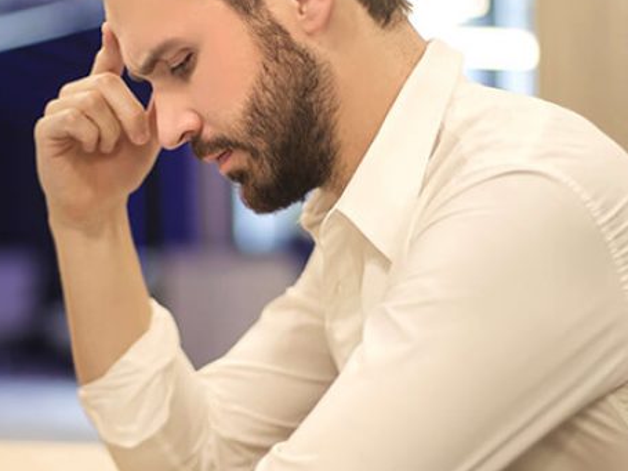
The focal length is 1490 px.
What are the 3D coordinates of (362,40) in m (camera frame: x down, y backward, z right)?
(-0.20, -1.51, 0.05)

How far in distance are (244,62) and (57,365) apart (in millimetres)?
8231

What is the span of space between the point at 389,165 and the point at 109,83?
390 mm

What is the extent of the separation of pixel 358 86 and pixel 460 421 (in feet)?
1.55

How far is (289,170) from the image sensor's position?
150cm

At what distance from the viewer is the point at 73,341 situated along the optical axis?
1.55 metres

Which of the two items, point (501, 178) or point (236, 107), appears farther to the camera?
point (236, 107)

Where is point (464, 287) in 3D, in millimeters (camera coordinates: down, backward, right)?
(40, -1146, 114)

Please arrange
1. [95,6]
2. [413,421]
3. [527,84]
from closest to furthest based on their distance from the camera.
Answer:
[413,421] → [527,84] → [95,6]

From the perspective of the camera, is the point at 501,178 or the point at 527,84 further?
the point at 527,84

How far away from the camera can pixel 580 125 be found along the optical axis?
1304 millimetres

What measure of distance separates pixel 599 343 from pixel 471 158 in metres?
0.19

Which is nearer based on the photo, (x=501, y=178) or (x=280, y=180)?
(x=501, y=178)

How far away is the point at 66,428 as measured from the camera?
7.11m

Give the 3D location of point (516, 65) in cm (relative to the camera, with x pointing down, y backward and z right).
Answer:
(-60, -536, 72)

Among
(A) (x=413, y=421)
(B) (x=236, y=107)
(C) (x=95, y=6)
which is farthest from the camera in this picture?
(C) (x=95, y=6)

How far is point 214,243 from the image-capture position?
889 cm

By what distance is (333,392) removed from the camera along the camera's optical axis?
1.15 metres

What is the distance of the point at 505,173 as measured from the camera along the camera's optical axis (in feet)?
3.93

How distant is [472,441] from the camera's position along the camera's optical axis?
114 centimetres

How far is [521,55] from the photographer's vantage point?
5.40 metres

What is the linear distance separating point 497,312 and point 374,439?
5.4 inches

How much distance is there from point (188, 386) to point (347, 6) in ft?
1.42
